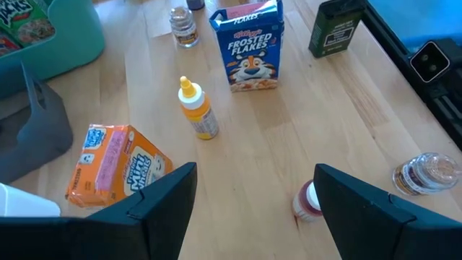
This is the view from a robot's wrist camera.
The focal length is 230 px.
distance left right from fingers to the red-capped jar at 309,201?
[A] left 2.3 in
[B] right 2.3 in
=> [B]
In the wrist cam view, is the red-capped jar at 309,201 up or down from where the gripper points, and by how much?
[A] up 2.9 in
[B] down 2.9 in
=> [B]
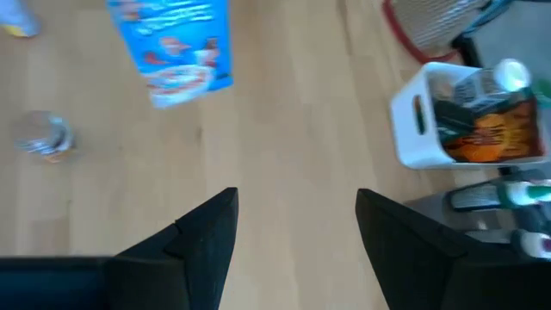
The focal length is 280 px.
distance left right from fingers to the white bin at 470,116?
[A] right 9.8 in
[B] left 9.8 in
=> [A]
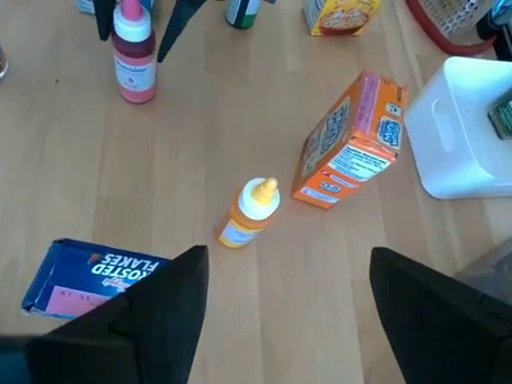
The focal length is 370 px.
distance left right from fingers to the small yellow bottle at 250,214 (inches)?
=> left 0.6 in
